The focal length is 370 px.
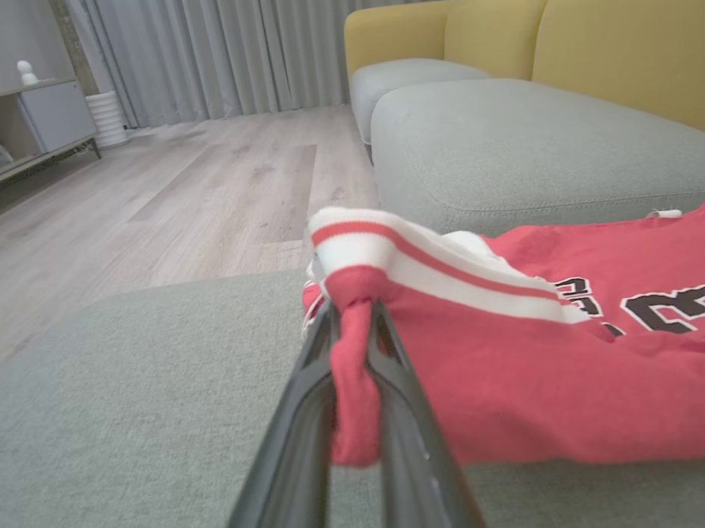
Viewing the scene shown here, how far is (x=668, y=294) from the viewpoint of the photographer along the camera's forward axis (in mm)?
225

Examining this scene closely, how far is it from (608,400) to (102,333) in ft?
1.06

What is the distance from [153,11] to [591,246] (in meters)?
3.71

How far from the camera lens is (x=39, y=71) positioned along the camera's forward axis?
237.2 centimetres

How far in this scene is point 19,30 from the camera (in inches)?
87.92

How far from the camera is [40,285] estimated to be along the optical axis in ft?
3.54

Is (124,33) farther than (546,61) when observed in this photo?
Yes

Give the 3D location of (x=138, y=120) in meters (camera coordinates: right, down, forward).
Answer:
(-1.886, -1.270, 3.280)

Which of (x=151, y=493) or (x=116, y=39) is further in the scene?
(x=116, y=39)

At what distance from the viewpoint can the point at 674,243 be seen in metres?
0.29

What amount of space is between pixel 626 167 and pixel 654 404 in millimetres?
489

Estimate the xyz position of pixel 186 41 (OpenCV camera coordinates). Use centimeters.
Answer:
(-134.4, -180.8, 302.9)

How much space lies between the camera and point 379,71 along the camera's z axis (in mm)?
1953

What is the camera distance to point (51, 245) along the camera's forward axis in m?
1.32

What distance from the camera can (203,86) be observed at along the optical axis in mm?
3195

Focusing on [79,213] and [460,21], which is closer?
[79,213]

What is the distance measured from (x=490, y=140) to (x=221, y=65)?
3.17m
